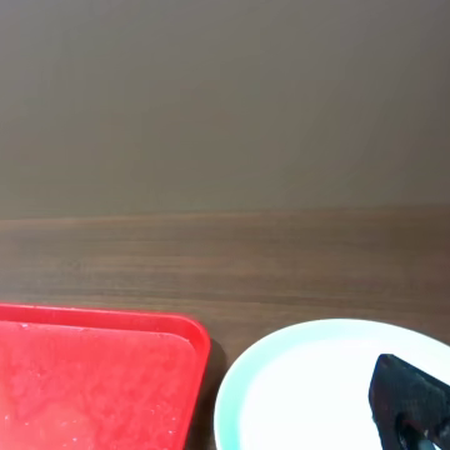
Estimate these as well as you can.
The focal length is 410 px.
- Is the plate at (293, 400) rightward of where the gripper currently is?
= Yep.
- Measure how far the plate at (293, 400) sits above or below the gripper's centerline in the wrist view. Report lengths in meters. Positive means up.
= -0.171
